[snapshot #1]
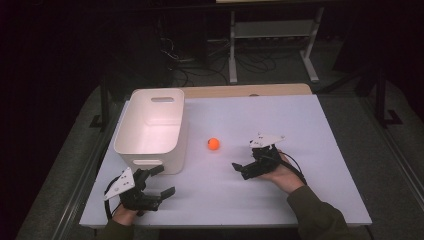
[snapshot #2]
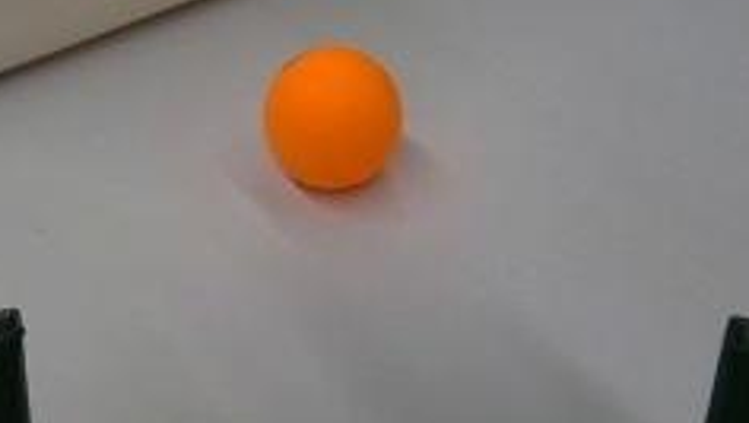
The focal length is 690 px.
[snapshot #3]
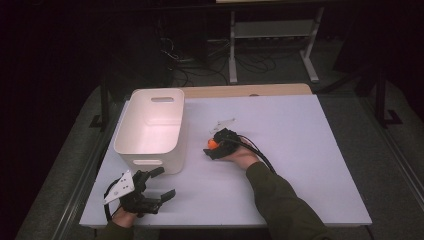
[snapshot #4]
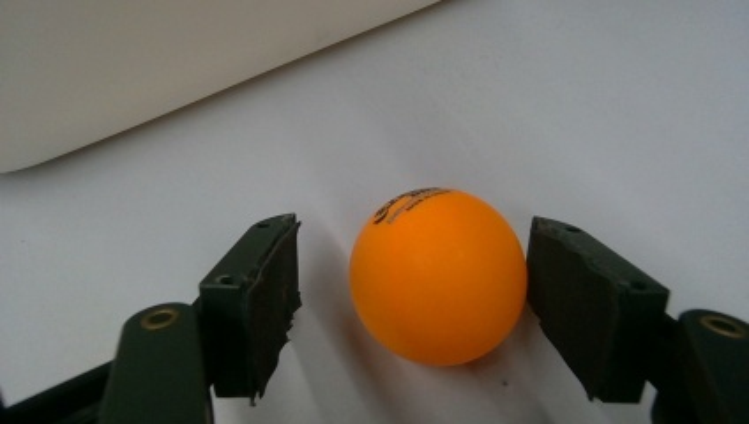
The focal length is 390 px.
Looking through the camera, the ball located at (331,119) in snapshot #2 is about 19 centimeters away.
